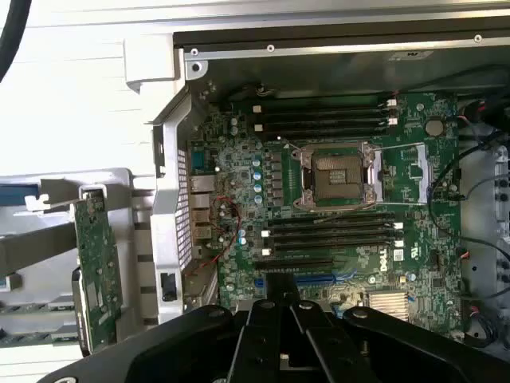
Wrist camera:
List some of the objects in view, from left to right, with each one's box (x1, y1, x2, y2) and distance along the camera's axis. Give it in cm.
- green circuit board: [74, 196, 123, 353], 31.8 cm
- green circuit board: [188, 93, 461, 334], 36.0 cm
- green computer motherboard: [188, 93, 461, 335], 36.0 cm
- silver heatsink: [369, 290, 409, 322], 36.1 cm
- black cable: [398, 65, 510, 93], 28.6 cm
- black cable: [464, 313, 500, 348], 36.0 cm

